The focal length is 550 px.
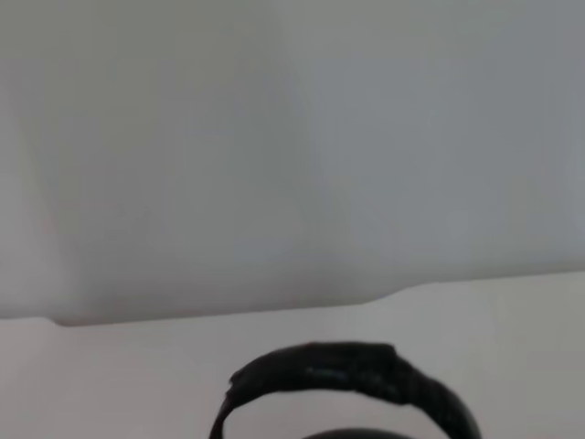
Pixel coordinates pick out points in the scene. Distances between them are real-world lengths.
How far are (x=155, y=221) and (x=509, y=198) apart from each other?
31.9 cm

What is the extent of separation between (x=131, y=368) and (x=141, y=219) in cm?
13.7

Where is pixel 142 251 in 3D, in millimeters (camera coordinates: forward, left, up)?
(545, 154, -30)

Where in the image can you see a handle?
(347, 373)

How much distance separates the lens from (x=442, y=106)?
17.29 inches

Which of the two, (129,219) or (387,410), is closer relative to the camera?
(387,410)

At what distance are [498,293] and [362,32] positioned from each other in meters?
0.25

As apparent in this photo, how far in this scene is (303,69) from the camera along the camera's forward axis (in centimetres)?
43.8

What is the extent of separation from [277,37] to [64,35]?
174mm

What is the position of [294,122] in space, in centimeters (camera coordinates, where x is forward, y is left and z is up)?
(46.0, 0.3, 8.2)

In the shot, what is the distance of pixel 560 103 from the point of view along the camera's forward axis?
0.43 meters

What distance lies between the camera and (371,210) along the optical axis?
492 millimetres

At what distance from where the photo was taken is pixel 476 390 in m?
0.39

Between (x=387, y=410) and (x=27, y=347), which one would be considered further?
(x=27, y=347)

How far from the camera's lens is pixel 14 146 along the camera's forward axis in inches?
19.94

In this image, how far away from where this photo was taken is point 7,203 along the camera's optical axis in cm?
53.8

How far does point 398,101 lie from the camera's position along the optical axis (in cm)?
44.1
